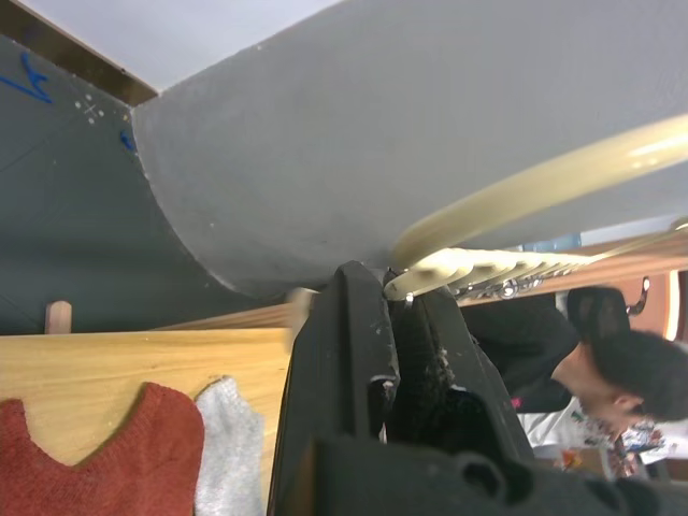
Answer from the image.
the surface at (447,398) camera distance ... 6.0 centimeters
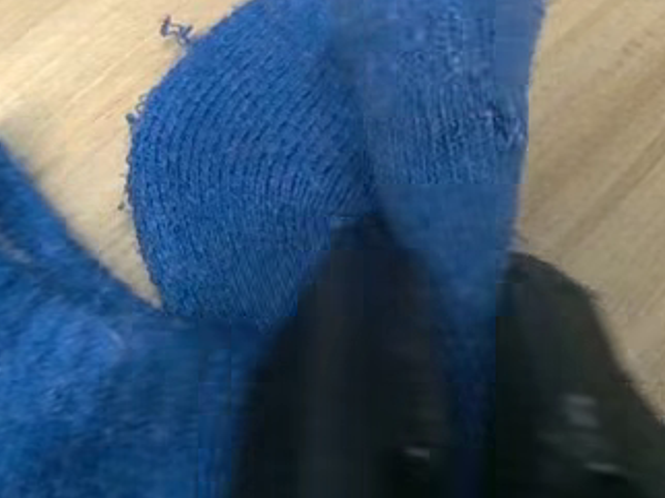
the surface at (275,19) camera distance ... 10.6 centimeters
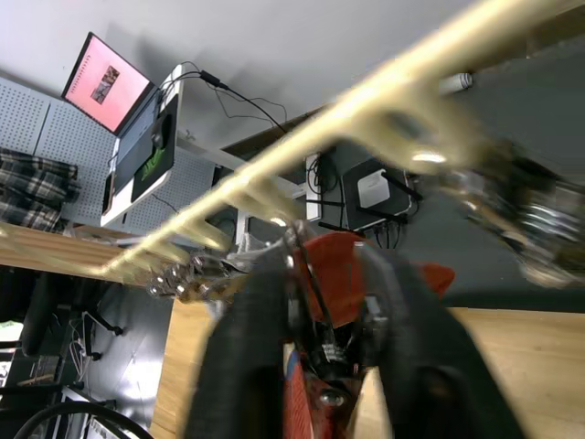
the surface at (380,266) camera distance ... 8.5 centimeters
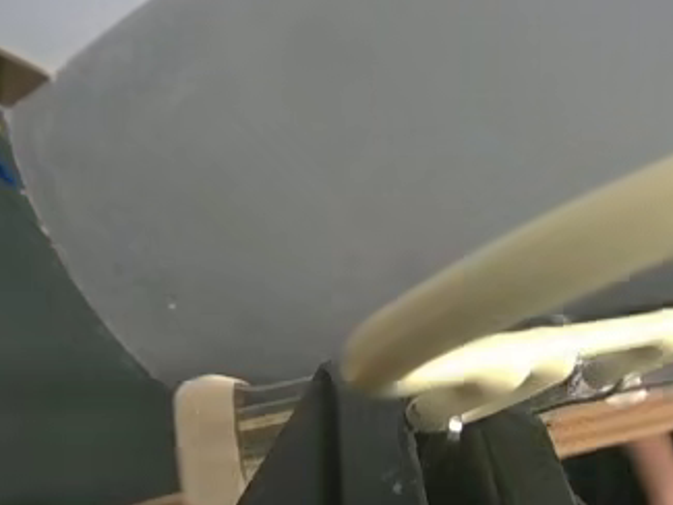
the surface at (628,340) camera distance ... 7.9 centimeters
